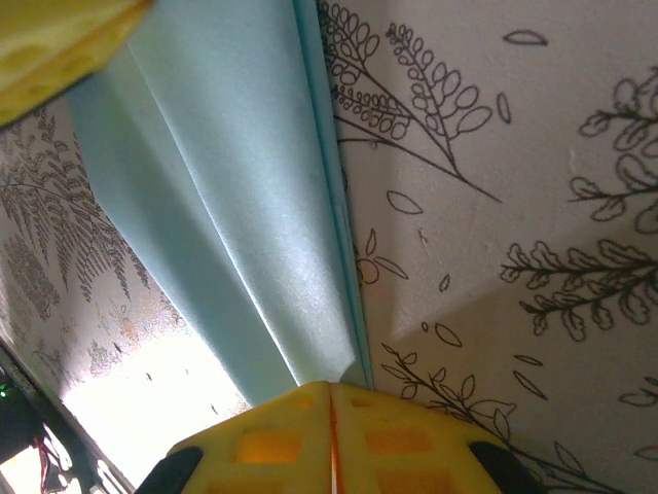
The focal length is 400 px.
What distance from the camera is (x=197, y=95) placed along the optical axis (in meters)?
0.077

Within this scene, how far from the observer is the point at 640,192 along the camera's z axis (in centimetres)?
4.6

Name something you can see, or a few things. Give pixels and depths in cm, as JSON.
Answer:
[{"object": "paper plane", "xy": [226, 206], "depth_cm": 8.5}]

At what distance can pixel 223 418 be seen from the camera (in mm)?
133

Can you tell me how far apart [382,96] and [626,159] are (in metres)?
0.033

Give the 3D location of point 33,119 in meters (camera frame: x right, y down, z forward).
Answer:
(-0.110, -0.046, 0.146)

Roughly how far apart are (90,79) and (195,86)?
0.149 feet

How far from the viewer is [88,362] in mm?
210

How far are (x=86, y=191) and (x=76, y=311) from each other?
84mm

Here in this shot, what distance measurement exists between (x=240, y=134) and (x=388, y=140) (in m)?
0.028

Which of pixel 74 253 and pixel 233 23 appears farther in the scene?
pixel 74 253

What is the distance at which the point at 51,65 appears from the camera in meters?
0.077

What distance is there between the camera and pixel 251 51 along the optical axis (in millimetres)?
65

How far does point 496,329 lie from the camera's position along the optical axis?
6.2 centimetres

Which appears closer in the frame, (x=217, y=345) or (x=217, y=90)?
(x=217, y=90)

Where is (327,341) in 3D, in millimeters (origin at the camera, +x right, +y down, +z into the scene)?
(-1, 19, 83)

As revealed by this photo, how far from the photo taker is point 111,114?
102 mm

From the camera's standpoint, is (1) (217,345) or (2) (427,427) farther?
(1) (217,345)
